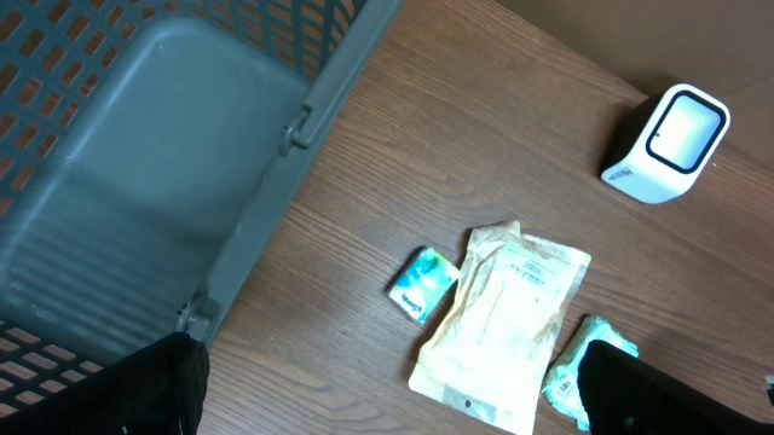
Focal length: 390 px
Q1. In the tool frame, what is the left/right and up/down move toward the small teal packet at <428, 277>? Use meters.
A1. right: 0.045, down: 0.180

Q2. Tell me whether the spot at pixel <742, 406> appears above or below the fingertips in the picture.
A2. below

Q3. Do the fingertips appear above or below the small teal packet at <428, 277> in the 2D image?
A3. below

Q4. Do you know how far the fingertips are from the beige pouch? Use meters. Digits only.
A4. 0.377

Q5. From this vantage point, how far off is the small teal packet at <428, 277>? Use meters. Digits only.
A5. 0.440

